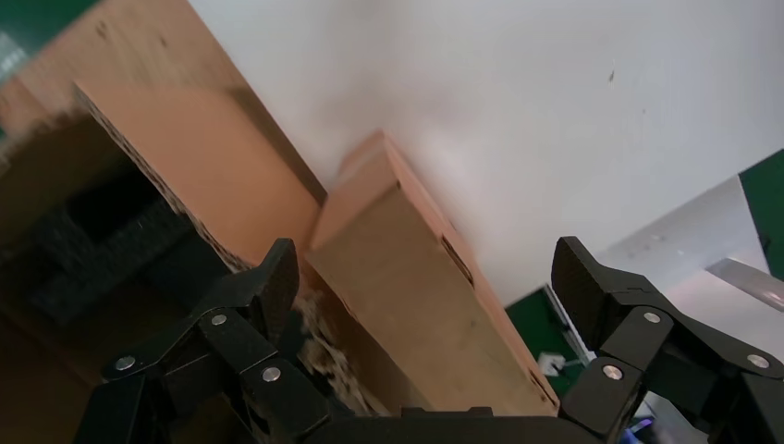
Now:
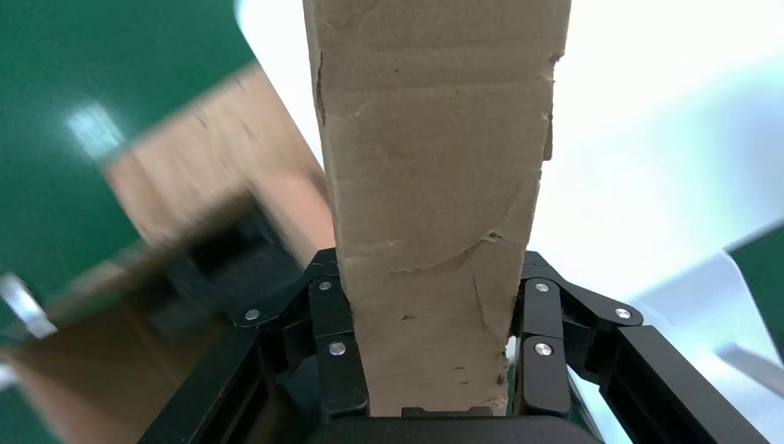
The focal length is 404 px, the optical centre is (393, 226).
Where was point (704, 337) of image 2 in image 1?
[698, 255]
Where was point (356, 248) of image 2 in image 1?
moved
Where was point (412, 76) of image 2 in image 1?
moved
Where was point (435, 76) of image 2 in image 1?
moved
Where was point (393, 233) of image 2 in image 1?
moved
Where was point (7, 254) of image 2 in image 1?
out of view
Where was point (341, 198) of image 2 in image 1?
moved
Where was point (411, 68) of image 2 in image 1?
moved
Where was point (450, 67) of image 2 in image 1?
moved
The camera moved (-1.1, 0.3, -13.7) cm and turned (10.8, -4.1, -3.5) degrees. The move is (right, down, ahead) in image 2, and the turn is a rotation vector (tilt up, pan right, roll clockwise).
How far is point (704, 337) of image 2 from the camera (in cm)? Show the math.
Match in image 1: (698, 255)
Lens distortion: small
With the camera's turn undone = (698, 255) rotated by (-10.8, 4.1, 3.5) degrees = (754, 360)
Shift in x = 754 - 704 = 50 px
Pixels from centre = 754 - 393 = 361 px
Depth = (focal length · move right - pixels from centre · move ahead) / shift = (404 · (-1.1) - 361 · (-13.7)) / 50 = (-444.4 - (-4945.7)) / 50 = 4501.3 / 50 = 90.0 cm
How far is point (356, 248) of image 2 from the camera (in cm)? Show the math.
Match in image 1: it moved, so can't triangulate
Depth by eye ≈ 11.2 cm
